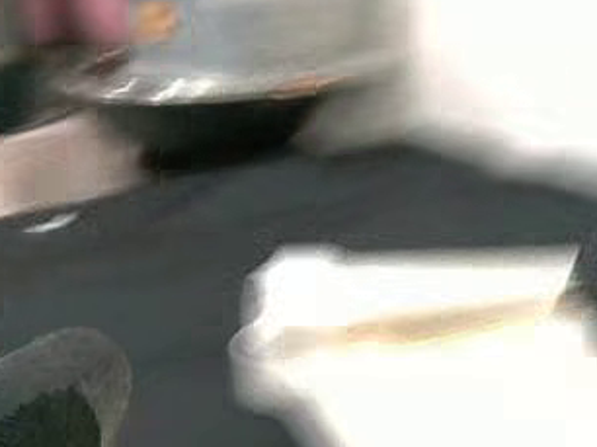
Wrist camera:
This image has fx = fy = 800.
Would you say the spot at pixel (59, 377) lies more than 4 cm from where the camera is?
Yes.
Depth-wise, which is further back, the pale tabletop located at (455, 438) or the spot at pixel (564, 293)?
The spot at pixel (564, 293) is the more distant one.
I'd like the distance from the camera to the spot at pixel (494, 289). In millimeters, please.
Depth: 510 mm.
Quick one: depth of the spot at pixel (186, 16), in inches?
Maybe 35.4 in.
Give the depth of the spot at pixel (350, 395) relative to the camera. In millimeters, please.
452 mm, roughly.
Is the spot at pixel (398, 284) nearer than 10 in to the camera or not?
No.
